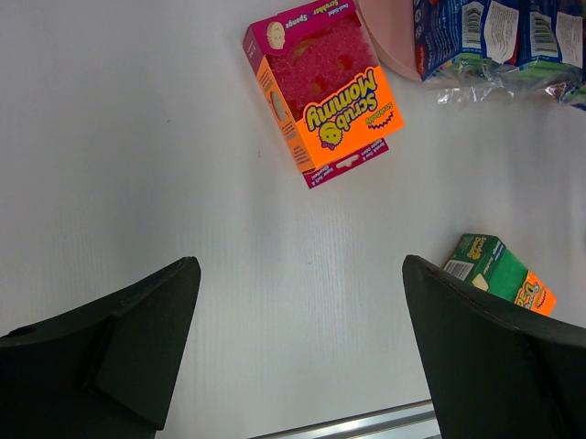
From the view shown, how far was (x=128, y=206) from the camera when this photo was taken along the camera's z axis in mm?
305

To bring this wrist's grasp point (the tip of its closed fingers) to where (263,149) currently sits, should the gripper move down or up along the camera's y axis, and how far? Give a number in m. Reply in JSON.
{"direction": "up", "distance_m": 0.086}

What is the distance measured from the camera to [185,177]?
32.0cm

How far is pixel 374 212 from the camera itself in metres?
0.379

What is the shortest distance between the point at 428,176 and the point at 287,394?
0.276 metres

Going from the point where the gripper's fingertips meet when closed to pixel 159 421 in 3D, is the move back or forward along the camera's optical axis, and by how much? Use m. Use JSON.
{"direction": "back", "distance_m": 0.039}

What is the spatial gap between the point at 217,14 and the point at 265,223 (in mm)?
198

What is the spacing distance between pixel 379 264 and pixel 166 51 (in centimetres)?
29.1

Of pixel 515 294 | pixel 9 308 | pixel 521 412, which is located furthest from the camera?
pixel 515 294

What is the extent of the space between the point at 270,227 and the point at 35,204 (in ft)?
0.641

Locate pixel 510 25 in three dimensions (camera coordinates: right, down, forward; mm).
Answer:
(190, -174, 315)

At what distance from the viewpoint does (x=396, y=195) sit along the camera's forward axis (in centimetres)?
38.7

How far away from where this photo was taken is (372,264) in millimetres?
379

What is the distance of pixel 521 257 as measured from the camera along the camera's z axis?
1.456ft

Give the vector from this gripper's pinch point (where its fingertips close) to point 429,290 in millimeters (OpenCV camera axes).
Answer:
(43, 4, -32)

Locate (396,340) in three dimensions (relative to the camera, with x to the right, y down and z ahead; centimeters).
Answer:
(10.8, 13.2, 39.0)

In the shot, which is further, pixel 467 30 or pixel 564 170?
pixel 564 170

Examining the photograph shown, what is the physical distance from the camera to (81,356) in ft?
0.234

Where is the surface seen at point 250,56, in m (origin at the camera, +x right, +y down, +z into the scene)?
(-0.043, -0.149, 0.324)

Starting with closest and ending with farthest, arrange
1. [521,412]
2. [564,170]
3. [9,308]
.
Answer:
[521,412]
[9,308]
[564,170]

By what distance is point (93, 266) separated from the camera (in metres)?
0.298

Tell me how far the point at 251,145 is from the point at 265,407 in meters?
0.253

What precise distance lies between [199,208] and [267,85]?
0.415 ft

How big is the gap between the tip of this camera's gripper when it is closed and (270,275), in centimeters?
20.1

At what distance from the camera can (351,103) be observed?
1.063 feet

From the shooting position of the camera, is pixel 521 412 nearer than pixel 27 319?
Yes

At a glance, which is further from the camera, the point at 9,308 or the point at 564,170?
the point at 564,170
